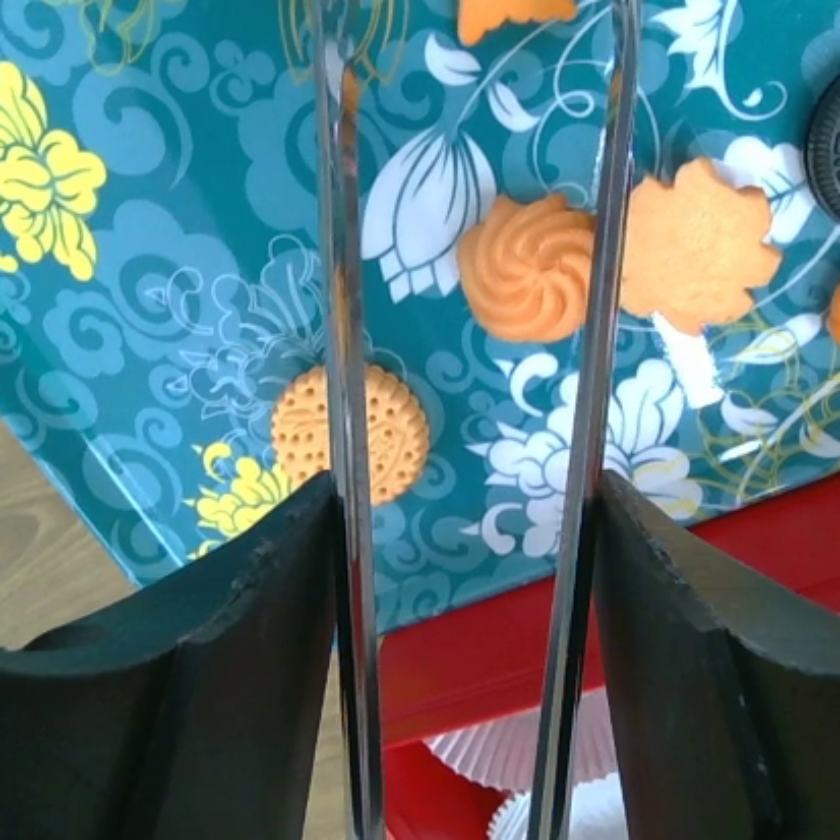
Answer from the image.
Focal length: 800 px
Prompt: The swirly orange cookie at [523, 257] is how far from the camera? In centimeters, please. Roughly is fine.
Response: 21 centimeters

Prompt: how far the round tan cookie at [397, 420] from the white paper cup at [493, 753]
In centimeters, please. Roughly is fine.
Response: 12 centimeters

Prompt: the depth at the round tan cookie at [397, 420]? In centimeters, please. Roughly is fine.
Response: 23 centimeters

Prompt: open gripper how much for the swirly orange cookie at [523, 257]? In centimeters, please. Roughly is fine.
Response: 3 centimeters

